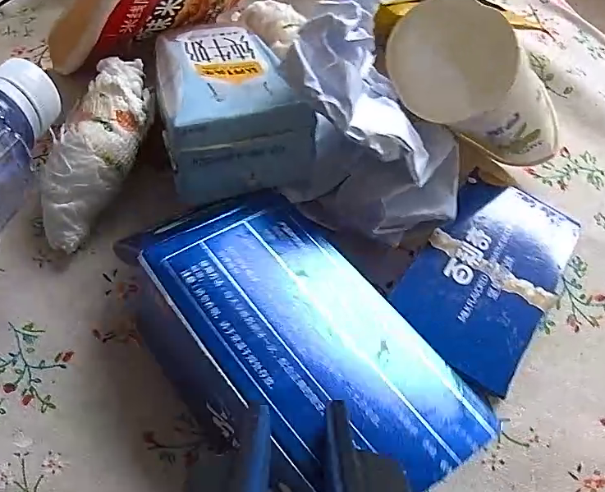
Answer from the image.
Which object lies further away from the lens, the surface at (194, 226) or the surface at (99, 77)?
The surface at (99, 77).

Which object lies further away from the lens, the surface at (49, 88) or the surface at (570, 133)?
The surface at (570, 133).

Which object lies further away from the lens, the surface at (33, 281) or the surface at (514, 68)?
The surface at (33, 281).

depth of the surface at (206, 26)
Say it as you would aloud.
Nine inches.

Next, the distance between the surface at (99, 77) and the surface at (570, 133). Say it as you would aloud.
Ten inches.

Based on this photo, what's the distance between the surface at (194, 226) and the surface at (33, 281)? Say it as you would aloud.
Four inches.

